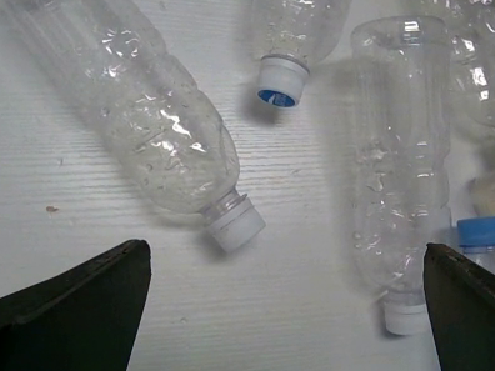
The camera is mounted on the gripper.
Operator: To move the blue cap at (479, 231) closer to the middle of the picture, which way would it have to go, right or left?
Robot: left
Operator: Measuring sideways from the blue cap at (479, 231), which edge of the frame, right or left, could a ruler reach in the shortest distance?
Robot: right
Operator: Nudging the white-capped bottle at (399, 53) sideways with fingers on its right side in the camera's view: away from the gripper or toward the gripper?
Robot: toward the gripper
